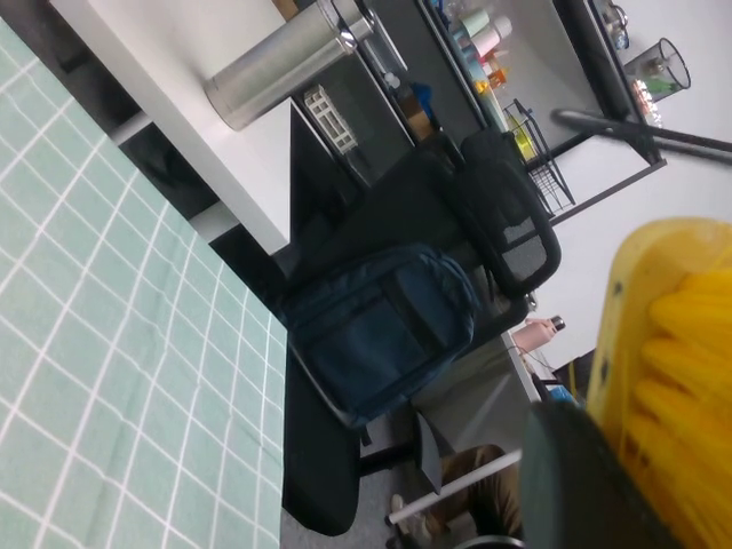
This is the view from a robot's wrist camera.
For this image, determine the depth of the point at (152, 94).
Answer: The camera sees the point at (152, 94) at a depth of 0.802 metres.
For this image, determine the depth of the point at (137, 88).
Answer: The camera sees the point at (137, 88) at a depth of 0.799 metres.
